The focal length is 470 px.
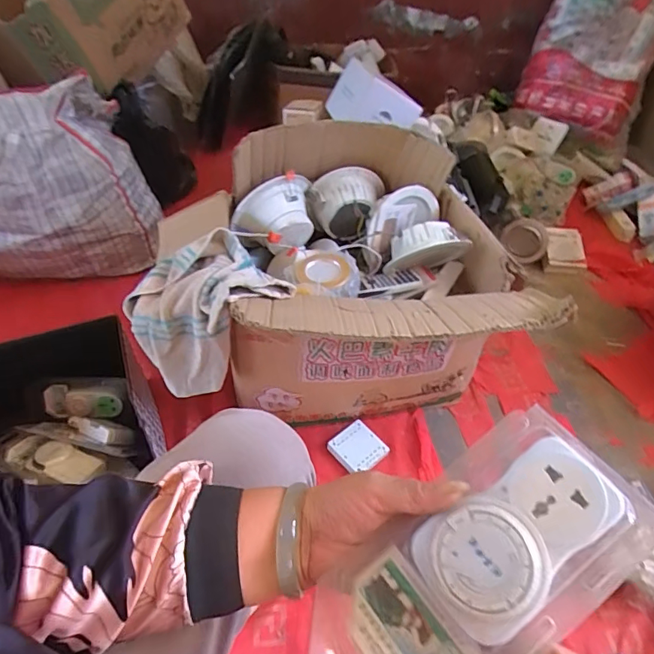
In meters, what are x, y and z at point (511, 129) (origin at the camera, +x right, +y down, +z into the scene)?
(0.588, -0.630, 1.497)

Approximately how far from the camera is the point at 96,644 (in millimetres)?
290

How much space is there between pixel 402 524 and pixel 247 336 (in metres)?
0.492

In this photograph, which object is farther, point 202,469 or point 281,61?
point 281,61

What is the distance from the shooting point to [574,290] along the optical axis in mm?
1320

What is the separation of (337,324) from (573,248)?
1058 millimetres

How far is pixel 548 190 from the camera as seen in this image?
137.8 cm

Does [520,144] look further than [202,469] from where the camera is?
Yes

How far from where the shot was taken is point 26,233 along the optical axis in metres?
1.065

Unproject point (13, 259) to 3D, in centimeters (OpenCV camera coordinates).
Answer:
(-76.1, -16.3, 114.1)

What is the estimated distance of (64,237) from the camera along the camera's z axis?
109.9 centimetres

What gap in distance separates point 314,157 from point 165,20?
854 mm

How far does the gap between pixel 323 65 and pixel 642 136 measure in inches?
50.16

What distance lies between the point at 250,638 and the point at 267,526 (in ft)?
1.671

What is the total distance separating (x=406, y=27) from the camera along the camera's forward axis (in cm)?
169.6

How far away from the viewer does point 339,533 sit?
1.010 ft

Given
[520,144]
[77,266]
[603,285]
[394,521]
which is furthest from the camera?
[520,144]

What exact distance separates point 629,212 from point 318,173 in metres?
1.173

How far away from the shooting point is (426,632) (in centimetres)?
28.1

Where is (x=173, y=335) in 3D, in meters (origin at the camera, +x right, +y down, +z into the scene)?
(-0.233, 0.013, 0.716)

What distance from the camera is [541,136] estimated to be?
1516mm

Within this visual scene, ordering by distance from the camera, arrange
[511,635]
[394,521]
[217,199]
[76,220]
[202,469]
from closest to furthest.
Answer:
1. [511,635]
2. [394,521]
3. [202,469]
4. [217,199]
5. [76,220]
